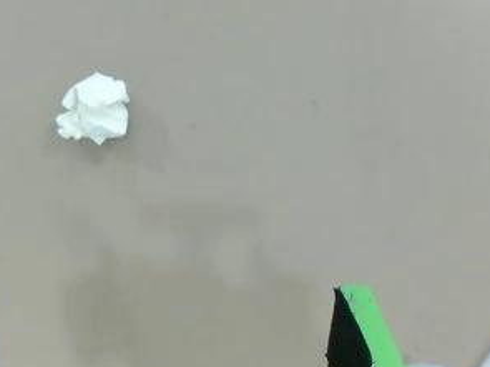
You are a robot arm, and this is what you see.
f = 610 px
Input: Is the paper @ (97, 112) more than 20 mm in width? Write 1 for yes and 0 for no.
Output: 1
